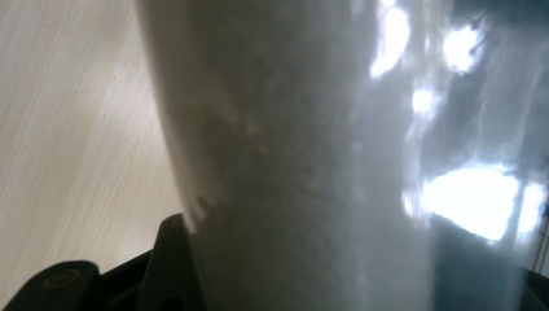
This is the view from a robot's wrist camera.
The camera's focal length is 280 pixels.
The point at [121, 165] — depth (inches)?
10.5 in.

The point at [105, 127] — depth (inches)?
9.0 in.

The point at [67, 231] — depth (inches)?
8.8 in.

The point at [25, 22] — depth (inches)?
5.6 in.

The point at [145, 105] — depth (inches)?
10.9 in.

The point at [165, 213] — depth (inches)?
16.2 in.

